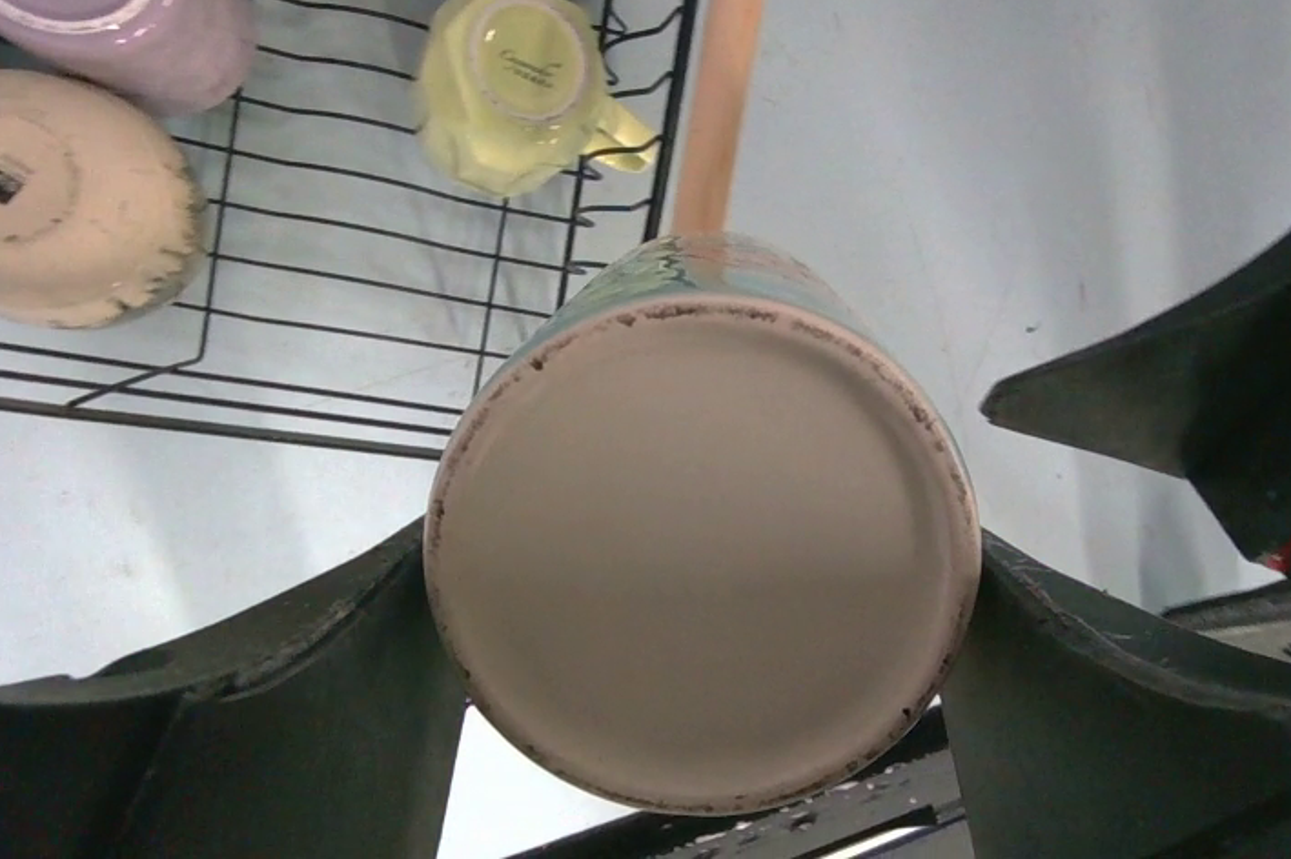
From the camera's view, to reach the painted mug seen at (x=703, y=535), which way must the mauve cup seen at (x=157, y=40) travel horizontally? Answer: right
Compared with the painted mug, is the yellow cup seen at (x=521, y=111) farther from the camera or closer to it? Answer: farther
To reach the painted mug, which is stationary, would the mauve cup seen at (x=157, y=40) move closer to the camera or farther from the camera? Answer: closer
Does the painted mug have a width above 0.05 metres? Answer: yep
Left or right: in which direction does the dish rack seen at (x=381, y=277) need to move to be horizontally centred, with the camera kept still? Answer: right
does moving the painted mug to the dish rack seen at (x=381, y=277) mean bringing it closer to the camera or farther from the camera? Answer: farther
